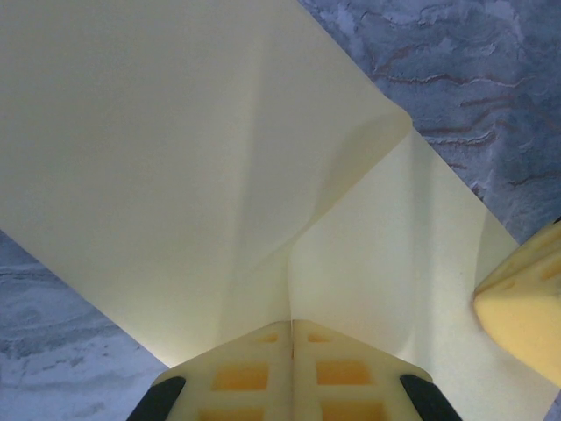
Roughly how far is the spot at <273, 367> from the sheet @ <176, 158> in the actual scene? No need to be exact. Tell me briefly. 6cm
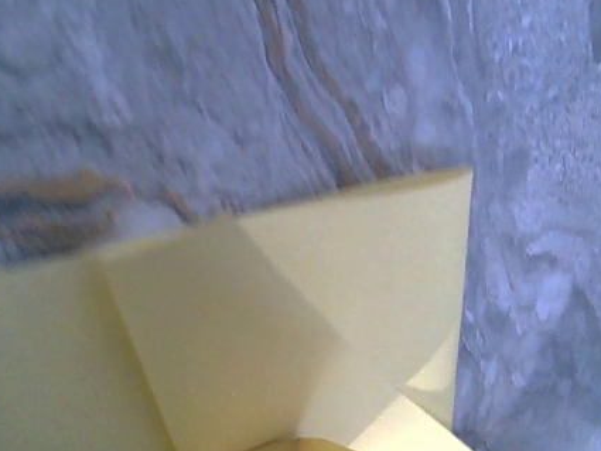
Roughly how far is the spot at <248, 313> from the spot at <55, 393> in the actual scene? No need to be exact. Tell me briefly. 3cm
